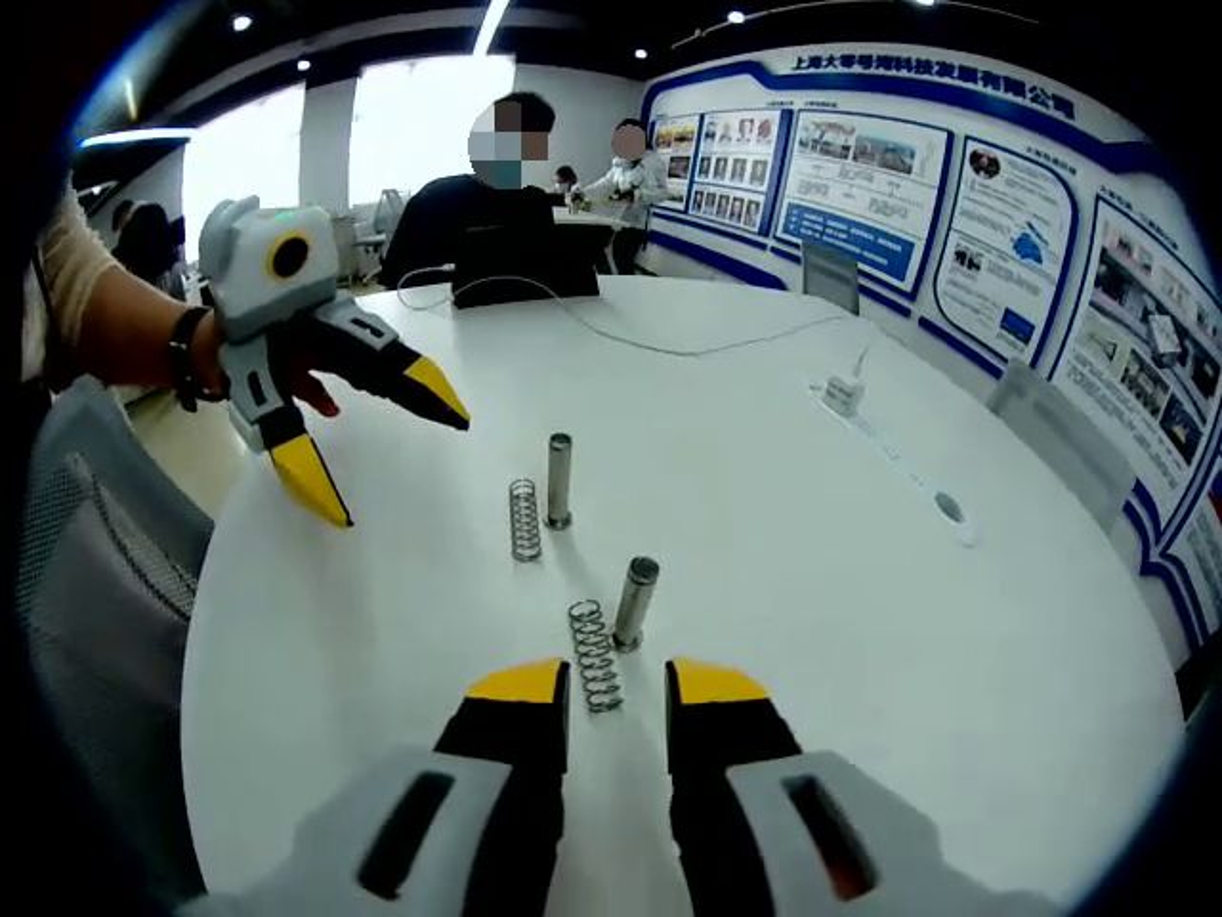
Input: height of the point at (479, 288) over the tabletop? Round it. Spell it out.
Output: Two centimetres.
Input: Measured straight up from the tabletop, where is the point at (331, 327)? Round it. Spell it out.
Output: Ten centimetres.
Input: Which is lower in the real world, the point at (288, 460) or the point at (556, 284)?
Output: The point at (556, 284).
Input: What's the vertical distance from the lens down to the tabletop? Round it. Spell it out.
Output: Seventeen centimetres.
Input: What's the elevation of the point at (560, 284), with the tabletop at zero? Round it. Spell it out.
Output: Two centimetres.
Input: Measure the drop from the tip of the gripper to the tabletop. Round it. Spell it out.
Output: Five centimetres.
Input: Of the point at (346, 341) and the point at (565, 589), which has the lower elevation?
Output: The point at (565, 589).
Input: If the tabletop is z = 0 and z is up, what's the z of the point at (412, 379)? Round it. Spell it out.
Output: Eight centimetres.
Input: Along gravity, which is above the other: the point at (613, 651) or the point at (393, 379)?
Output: The point at (393, 379).
